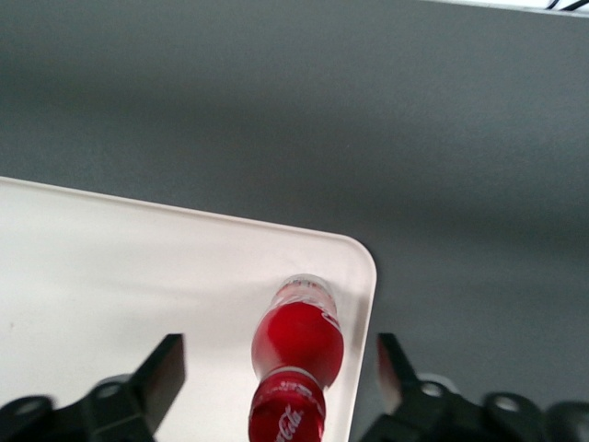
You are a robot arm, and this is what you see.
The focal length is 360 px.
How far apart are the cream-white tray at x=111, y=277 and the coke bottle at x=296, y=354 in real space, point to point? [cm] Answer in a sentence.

That's roughly 21.4 cm.

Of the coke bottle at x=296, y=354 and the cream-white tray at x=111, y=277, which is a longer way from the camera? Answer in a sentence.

The farther one is the cream-white tray.

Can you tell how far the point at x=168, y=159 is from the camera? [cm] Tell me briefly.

Estimated at 30.5 cm.

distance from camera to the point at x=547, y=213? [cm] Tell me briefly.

Close to 30.0 cm.

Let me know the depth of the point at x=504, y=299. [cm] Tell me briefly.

30.2 cm, roughly.

